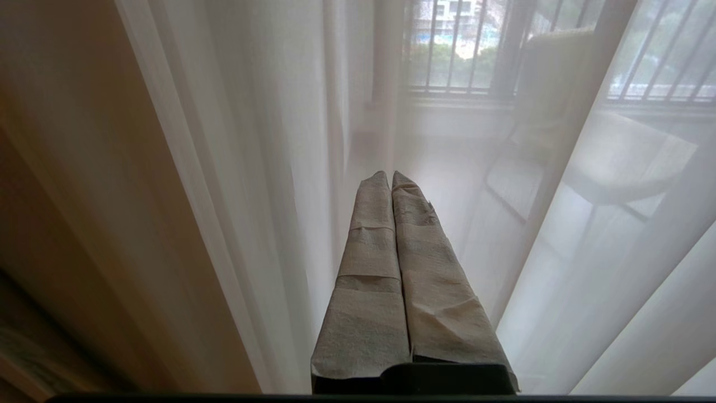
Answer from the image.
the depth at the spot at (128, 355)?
68.4 centimeters.
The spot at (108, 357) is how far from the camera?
69.5 centimeters.
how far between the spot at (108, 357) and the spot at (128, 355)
4.7 centimeters.
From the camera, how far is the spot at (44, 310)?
59.8 centimeters.
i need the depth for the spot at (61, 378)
63.4 centimeters.
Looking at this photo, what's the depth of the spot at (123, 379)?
73.9 centimeters.
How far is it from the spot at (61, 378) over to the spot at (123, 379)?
12.3 centimeters.
